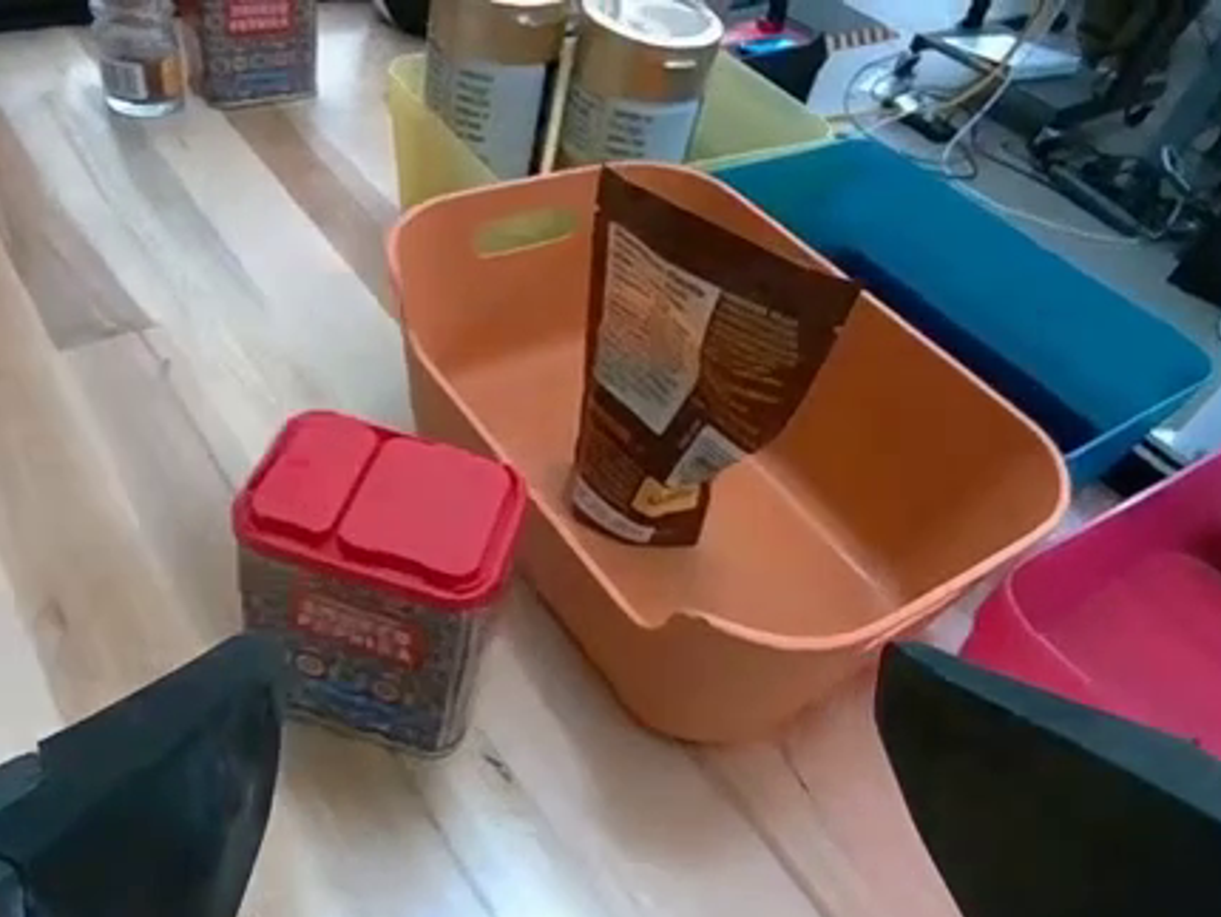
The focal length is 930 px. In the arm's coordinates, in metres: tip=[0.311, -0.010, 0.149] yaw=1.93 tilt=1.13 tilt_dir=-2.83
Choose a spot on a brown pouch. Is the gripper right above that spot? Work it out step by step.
Brown pouch: pixel (685, 359)
Going straight down, the gripper lands: below the image
Error right in the image ≈ 0.050 m
Error up in the image ≈ 0.162 m
Image right, in the arm's axes = (cos(yaw), sin(yaw)) = (cos(1.93), sin(1.93)) = (-0.352, 0.936)
Image up, in the arm's axes = (-sin(yaw), cos(yaw)) = (-0.936, -0.352)
Move = error right * image right + error up * image up = 0.050 * (-0.352, 0.936) + 0.162 * (-0.936, -0.352) = (-0.169, -0.010) m
Target = tip + move = (0.311, -0.010) + (-0.169, -0.010) = (0.142, -0.020) m
Distance to move = sqrt((-0.169)^2 + (-0.010)^2) = 0.169 m
Lined up (within 0.02 m)? 0.169 >= 0.02, so no
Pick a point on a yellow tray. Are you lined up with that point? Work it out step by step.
Yellow tray: pixel (433, 129)
Going straight down, the gripper lands: below the image
Error right in the image ≈ -0.034 m
Error up in the image ≈ 0.326 m
Image right, in the arm's axes = (cos(yaw), sin(yaw)) = (cos(1.93), sin(1.93)) = (-0.352, 0.936)
Image up, in the arm's axes = (-sin(yaw), cos(yaw)) = (-0.936, -0.352)
Move = error right * image right + error up * image up = -0.034 * (-0.352, 0.936) + 0.326 * (-0.936, -0.352) = (-0.293, -0.147) m
Target = tip + move = (0.311, -0.010) + (-0.293, -0.147) = (0.018, -0.157) m
Distance to move = sqrt((-0.293)^2 + (-0.147)^2) = 0.328 m
Lined up (within 0.02 m)? 0.328 >= 0.02, so no
